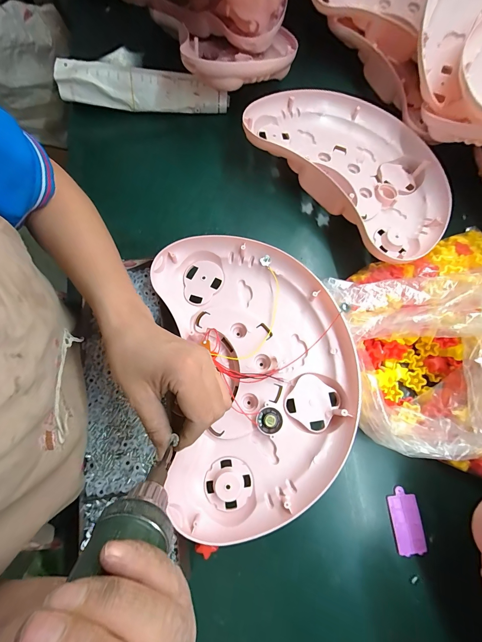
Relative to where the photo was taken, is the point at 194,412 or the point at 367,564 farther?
the point at 367,564

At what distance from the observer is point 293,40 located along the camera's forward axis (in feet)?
1.628

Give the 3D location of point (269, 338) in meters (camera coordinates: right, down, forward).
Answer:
(0.036, 0.023, 0.360)

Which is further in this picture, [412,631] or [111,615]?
[412,631]

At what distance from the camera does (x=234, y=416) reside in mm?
328

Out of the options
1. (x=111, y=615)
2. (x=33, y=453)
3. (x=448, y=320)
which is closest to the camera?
(x=111, y=615)

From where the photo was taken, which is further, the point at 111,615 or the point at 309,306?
the point at 309,306

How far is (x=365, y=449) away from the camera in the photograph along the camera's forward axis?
1.157 feet

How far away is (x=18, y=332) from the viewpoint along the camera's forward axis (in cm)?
19.9

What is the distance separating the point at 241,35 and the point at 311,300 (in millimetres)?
484

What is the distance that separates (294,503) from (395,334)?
0.742ft

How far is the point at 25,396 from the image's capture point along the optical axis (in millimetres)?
201

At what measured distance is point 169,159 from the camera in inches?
20.33

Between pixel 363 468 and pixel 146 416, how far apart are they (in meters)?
0.281

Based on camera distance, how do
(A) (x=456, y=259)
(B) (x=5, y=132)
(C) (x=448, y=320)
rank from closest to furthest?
1. (B) (x=5, y=132)
2. (C) (x=448, y=320)
3. (A) (x=456, y=259)

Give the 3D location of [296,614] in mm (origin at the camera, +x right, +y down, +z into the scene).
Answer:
(62, 327, 313)

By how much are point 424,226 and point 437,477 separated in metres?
0.342

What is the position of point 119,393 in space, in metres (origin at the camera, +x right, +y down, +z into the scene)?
(-0.146, 0.088, 0.340)

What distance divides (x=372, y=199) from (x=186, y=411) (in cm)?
41.9

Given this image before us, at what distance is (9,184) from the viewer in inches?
9.68

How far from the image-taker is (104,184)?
0.494 metres

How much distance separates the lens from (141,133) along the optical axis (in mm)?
514
